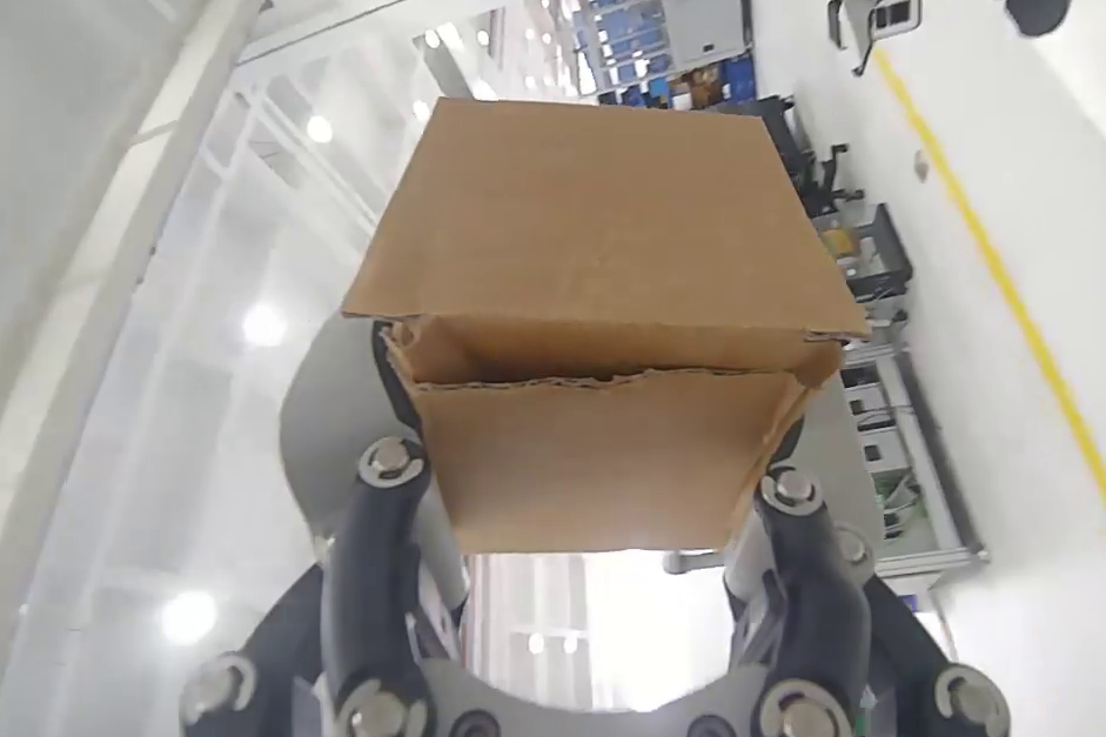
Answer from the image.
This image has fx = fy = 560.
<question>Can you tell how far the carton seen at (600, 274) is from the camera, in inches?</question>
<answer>3.7 inches</answer>
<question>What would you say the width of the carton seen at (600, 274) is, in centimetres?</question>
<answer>7.7 centimetres</answer>
